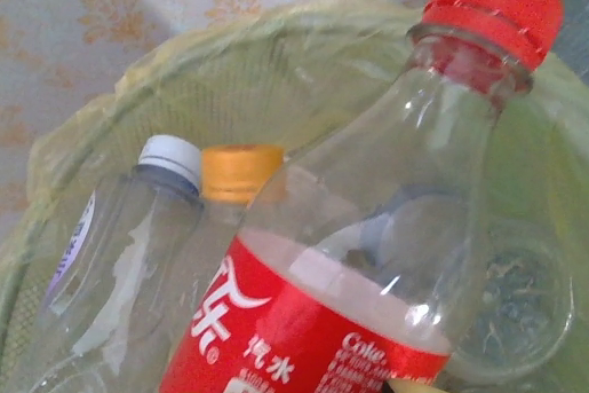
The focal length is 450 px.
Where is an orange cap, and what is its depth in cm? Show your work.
Location: (236, 170)
Edge pixels: (243, 144), (243, 203)
Apparent span = 203 − 144 = 59 px
Physical span ≈ 2.0 cm
Distance = focal length × physical span / apparent span = 450 × 2.0 / 59 = 15.3 cm
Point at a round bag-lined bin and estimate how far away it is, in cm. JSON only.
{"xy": [284, 76], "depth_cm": 19.2}
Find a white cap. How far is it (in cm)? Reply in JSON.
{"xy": [169, 152], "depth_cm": 19.6}
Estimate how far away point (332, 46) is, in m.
0.173
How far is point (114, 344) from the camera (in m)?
0.176
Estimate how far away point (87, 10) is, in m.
0.319
